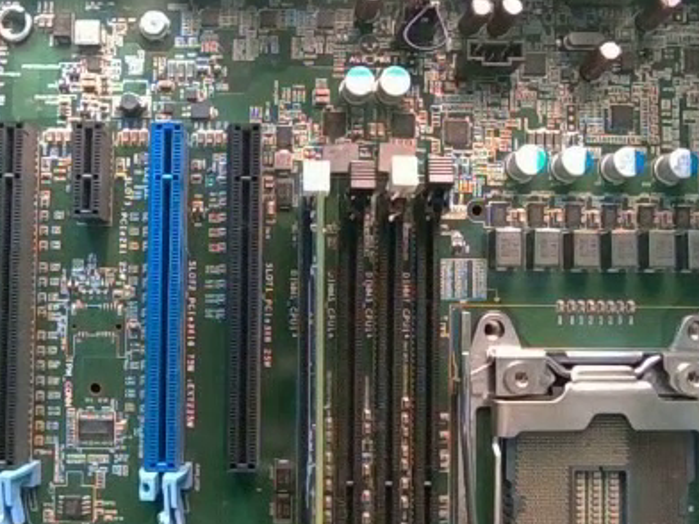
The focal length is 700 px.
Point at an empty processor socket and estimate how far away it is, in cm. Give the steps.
Pixel: (608, 478)
Edges: (514, 512), (687, 512)
Span in the image = 687 − 514 = 173 px
Real span ≈ 4.7 cm
Depth = focal length × real span ÷ span in the image = 700 × 4.7 ÷ 173 = 19.0 cm
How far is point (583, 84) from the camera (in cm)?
19.5
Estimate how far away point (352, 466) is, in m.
0.187
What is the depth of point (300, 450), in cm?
18.8
